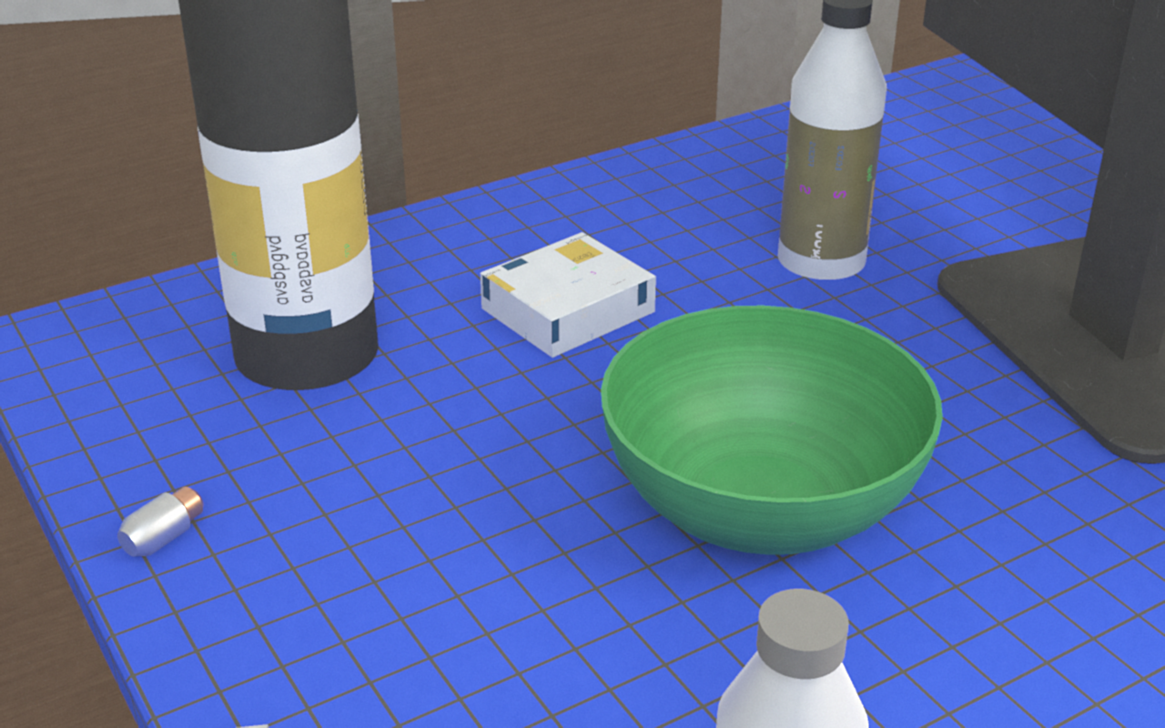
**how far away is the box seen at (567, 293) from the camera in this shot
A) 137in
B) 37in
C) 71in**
B)

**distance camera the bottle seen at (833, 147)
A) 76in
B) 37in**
B)

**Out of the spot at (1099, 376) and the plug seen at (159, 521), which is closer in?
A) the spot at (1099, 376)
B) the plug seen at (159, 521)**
B)

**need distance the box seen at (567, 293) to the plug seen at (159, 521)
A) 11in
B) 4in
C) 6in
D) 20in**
A)

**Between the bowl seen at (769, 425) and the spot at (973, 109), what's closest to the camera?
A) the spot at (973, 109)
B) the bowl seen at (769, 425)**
B)

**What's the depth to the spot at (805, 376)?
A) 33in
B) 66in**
A)

